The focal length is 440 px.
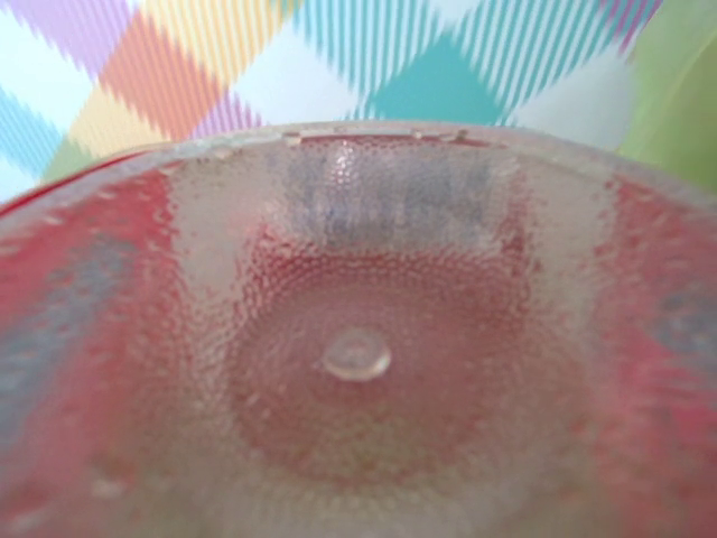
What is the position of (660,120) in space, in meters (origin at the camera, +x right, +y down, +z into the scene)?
(0.131, -0.064, 0.186)

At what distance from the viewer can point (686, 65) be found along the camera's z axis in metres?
0.194

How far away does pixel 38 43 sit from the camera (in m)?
0.381

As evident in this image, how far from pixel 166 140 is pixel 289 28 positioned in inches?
6.93

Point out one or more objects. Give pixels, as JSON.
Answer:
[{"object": "bottle", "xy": [355, 355]}]

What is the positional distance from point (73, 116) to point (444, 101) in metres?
0.358

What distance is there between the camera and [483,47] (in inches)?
13.28

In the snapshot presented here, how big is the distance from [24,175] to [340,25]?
1.333ft

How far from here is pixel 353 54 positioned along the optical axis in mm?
354

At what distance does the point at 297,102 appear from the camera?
391 millimetres

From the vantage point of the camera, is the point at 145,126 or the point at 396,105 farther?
the point at 145,126

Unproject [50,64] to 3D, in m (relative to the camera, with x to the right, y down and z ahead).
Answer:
(-0.273, -0.186, 0.394)

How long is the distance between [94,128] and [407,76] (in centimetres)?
31.4

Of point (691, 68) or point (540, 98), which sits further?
point (540, 98)

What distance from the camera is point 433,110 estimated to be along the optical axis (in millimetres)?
379

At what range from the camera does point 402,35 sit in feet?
1.111

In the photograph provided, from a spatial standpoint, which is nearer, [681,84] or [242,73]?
[681,84]

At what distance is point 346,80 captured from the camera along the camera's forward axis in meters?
0.370
